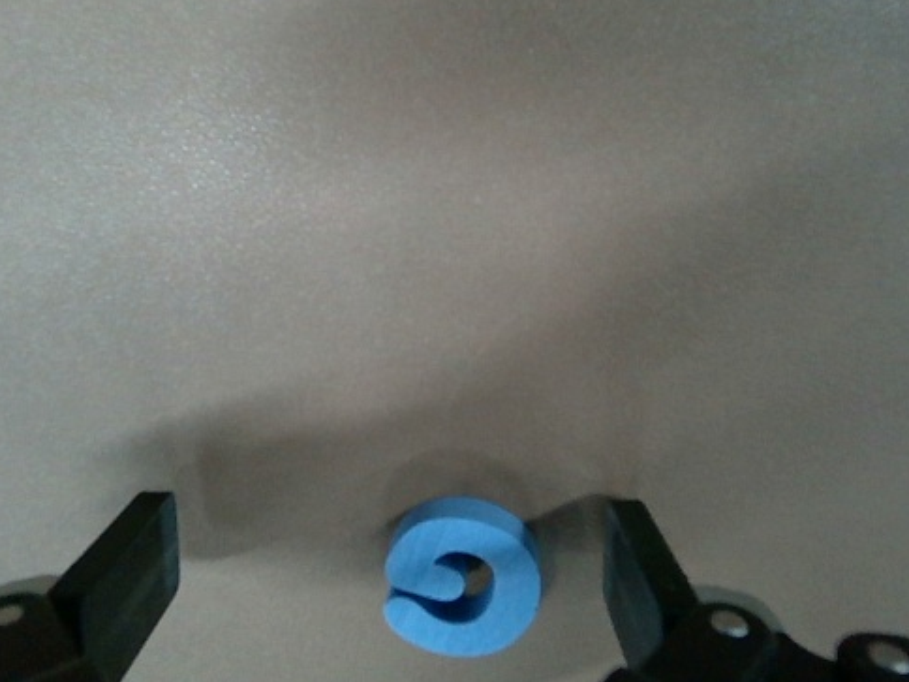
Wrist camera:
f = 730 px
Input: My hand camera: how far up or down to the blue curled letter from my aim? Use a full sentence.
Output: In the tool frame, the blue curled letter's up/down displacement from the approach line is 10 mm up.
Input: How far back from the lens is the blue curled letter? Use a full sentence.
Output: The image puts the blue curled letter at a depth of 144 mm.
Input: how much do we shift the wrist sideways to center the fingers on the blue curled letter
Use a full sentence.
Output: Laterally, the blue curled letter lies away from the gripper tips by 13 mm right.
